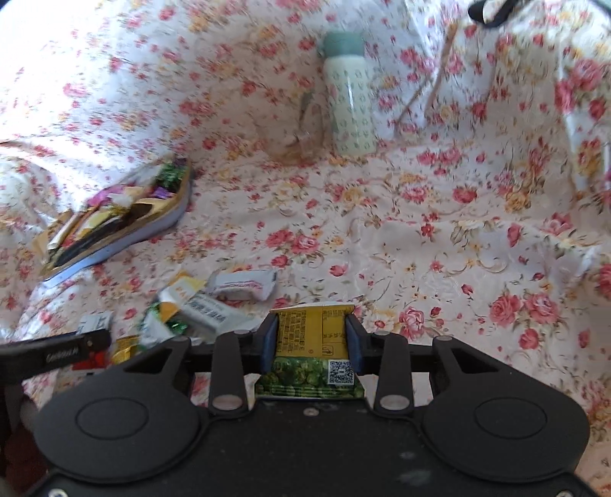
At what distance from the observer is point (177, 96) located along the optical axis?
0.373m

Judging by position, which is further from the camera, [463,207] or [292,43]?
[292,43]

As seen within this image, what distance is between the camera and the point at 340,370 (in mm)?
103

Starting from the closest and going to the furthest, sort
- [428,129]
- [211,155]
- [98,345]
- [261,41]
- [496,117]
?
[98,345], [496,117], [261,41], [428,129], [211,155]

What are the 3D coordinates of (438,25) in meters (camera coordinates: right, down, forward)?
(0.175, -0.315, 0.277)

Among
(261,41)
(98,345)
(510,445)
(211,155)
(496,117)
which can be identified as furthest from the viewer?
(211,155)

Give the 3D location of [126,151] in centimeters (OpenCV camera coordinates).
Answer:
(-36.9, -19.4, 44.9)

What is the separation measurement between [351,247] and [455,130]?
238 millimetres

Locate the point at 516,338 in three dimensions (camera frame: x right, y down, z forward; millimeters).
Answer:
(141, 61, 155)

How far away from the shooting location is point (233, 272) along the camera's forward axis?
268mm

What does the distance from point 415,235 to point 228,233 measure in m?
0.200

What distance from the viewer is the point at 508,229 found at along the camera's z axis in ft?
0.616

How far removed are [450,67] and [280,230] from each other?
11.98 inches

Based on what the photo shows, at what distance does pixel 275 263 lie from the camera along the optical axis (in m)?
0.265

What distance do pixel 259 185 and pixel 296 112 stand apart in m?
0.172

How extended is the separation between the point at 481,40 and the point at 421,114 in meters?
0.169

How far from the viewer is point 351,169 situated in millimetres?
353

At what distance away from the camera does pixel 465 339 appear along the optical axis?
6.78 inches

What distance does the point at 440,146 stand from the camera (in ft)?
1.127

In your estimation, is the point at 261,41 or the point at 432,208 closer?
the point at 432,208

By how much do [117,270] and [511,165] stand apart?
481 millimetres

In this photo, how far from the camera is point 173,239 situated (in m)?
0.324

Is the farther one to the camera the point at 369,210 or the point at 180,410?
the point at 369,210
